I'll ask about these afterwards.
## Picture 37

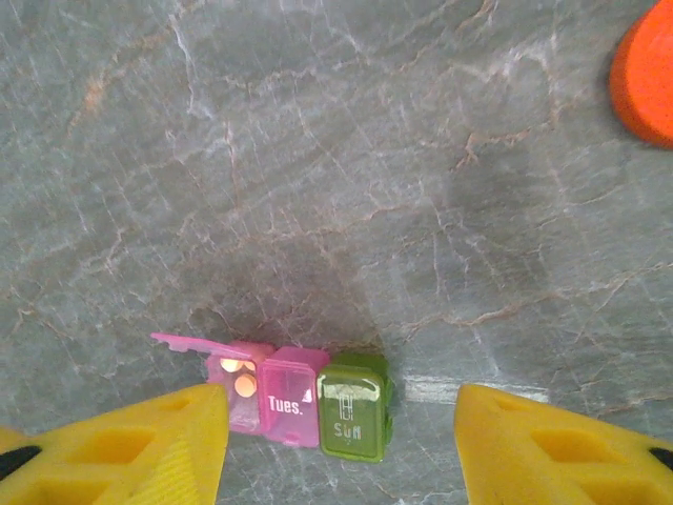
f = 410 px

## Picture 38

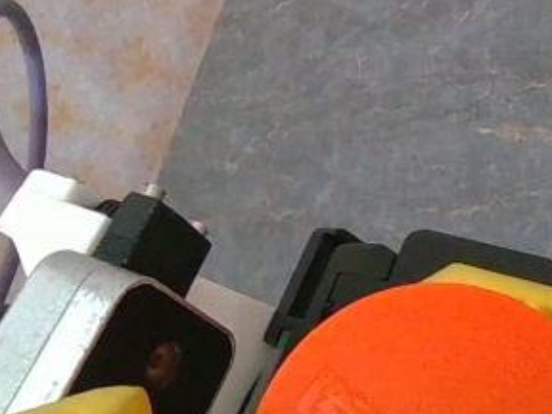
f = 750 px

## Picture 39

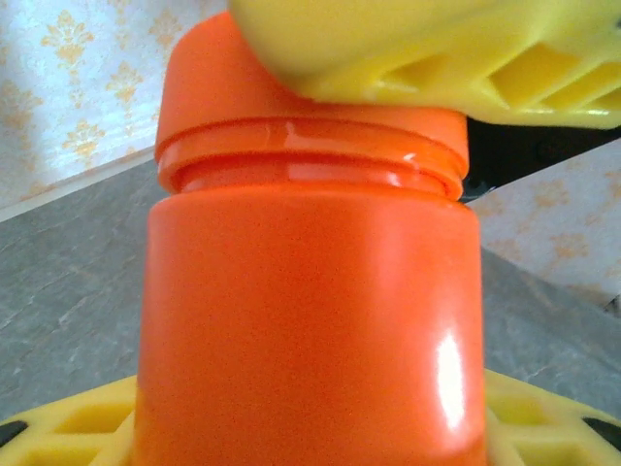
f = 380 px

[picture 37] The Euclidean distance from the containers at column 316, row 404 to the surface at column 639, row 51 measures 17.1 centimetres.
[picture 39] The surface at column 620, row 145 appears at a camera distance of 51.3 centimetres.
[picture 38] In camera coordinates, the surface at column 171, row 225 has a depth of 16.0 centimetres.
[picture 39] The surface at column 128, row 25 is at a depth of 47.6 centimetres.
